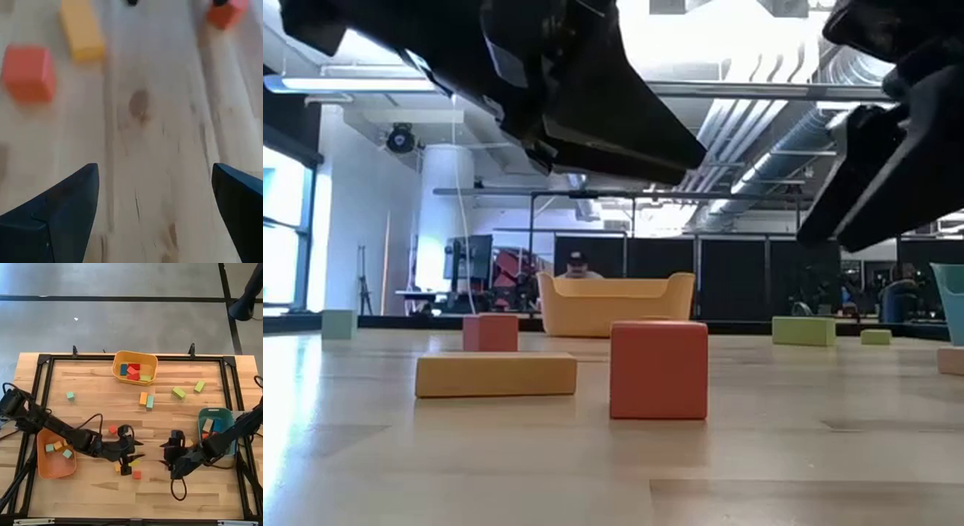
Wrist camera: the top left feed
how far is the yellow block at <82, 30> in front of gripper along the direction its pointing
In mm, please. 130 millimeters from the fingertips.
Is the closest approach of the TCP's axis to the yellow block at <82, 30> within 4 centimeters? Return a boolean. false
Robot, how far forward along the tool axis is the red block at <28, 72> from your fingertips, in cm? Roughly 7.2 centimeters.
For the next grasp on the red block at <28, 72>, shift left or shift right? Looks like left.
